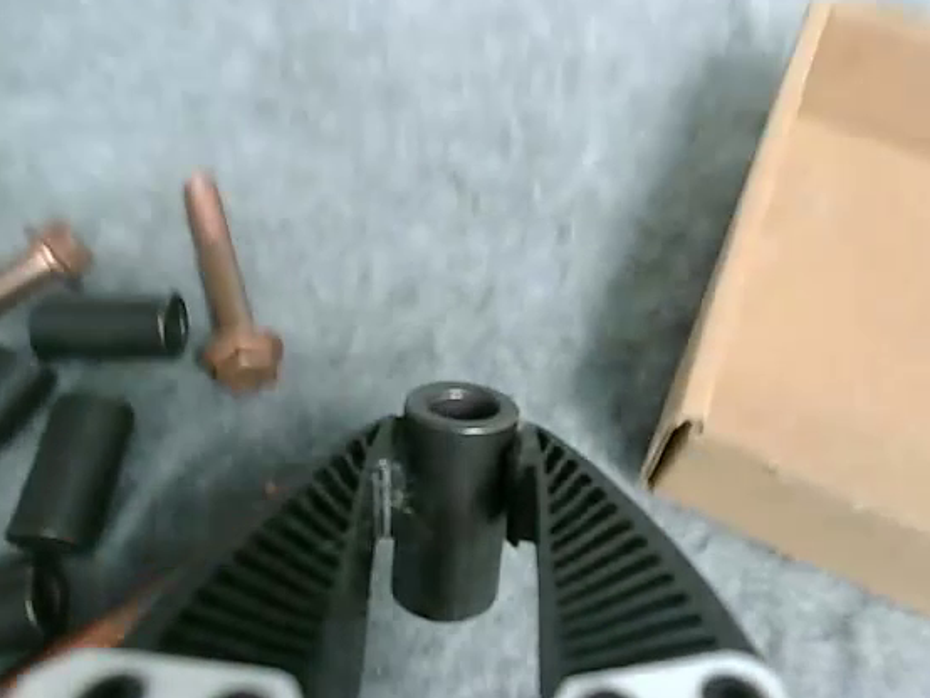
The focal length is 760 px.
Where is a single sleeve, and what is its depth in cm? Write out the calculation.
Pixel: (449, 526)
Edge pixels: (431, 620), (464, 384)
Span in the image = √((464 - 431)² + (620 - 384)²) = 238 px
Actual span ≈ 3.9 cm
Depth = focal length × actual span / span in the image = 760 × 3.9 / 238 = 12.5 cm
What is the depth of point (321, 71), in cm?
26.1
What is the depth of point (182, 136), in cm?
24.2
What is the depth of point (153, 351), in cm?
19.1
